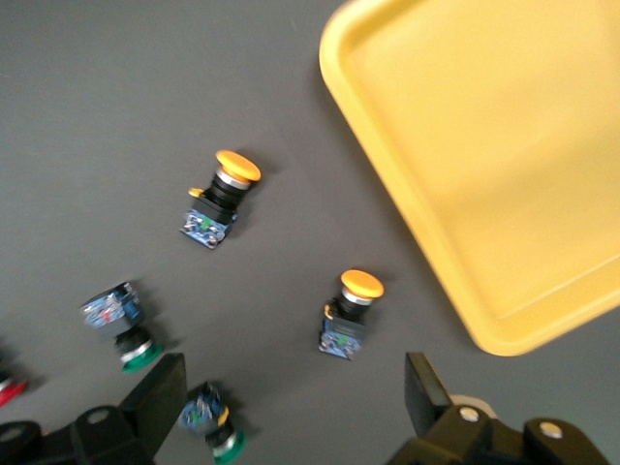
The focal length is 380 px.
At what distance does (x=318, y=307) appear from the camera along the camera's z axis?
36.8 cm

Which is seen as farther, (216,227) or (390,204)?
(390,204)

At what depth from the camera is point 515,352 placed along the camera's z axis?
0.346 metres

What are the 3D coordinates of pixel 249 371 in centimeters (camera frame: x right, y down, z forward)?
(-6.6, 14.3, 38.8)

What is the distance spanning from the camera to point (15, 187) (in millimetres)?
333

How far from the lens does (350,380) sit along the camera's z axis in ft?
1.285

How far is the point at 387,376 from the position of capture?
39.0cm

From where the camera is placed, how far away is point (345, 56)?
0.943 ft

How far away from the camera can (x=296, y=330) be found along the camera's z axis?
375 millimetres

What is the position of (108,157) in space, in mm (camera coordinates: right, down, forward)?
(-178, -67, 326)

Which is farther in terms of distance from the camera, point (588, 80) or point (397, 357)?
point (397, 357)

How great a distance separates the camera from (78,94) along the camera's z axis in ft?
1.018

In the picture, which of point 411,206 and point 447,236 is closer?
point 411,206

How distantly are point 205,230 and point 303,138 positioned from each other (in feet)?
0.376

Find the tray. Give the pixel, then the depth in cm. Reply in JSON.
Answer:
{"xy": [485, 145], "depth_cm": 32.0}

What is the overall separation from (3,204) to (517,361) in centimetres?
52.0

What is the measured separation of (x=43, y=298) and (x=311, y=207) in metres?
0.278

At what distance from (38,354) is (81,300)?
0.266ft
